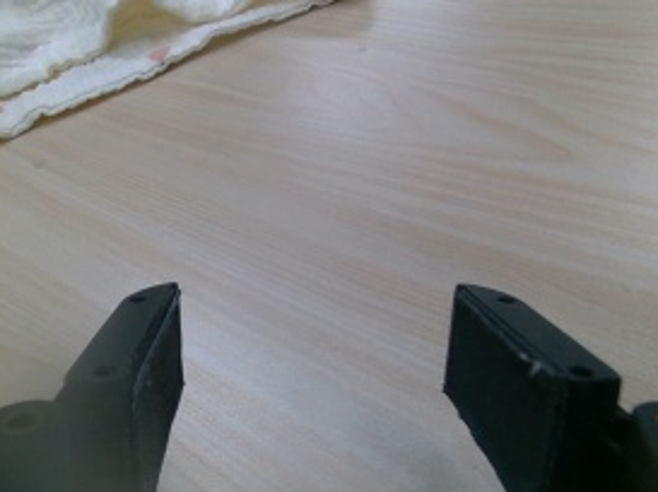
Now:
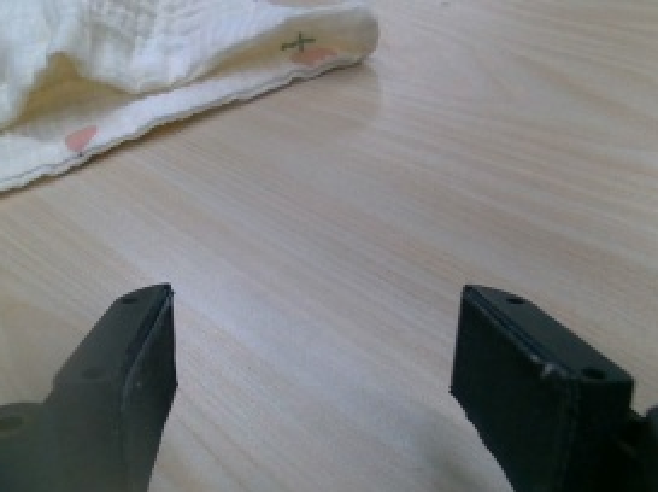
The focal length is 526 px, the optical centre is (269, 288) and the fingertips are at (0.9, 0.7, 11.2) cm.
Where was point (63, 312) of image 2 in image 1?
[30, 348]
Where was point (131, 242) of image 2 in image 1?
[87, 279]
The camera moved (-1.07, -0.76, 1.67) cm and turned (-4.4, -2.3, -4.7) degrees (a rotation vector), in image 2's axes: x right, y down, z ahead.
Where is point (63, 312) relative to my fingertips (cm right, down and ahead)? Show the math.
Match in image 1: (30, 348)
Lens distortion: small
Without the rotation = (30, 348) rotated by (4.4, 2.3, 4.7) degrees = (54, 288)
Disparity in y = 288 - 312 = -24 px
Pixels from centre = 288 - 288 = 0 px
Depth = (focal length * move down - pixels from centre * move ahead) / disparity = (526 * (-0.76) - 0 * 1.67) / (-24) = (-399.76 - 0) / (-24) = -399.76 / (-24) = 16.7 cm
Right of the camera = (x - centre x) * depth / focal length = (63 - 269) * 16.7 / 526 = -6.5 cm
Down from the camera = (y - centre y) * depth / focal length = (312 - 288) * 16.7 / 526 = 0.8 cm
From the fingertips = (right, down, depth) - fingertips = (-6.5, 0.8, 16.7) - (0.9, 0.7, 11.2) = (-7.4, 0.1, 5.5) cm
Would closing now pinch that exact spot? no
